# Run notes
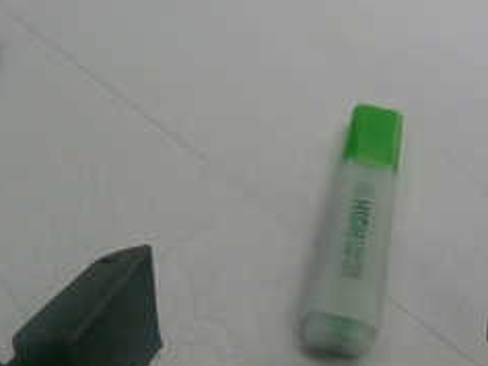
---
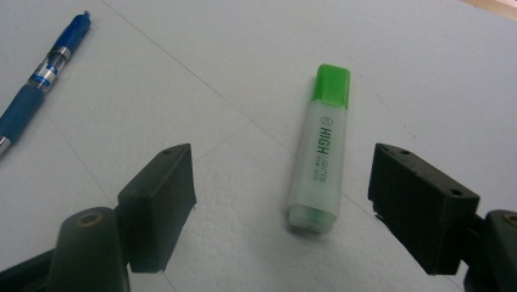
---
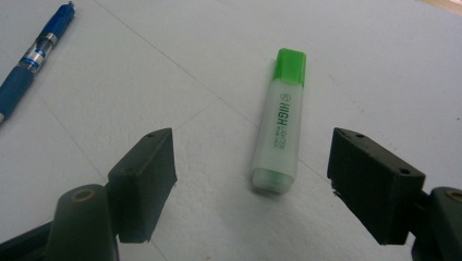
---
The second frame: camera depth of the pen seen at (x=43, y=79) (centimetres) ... 17.1
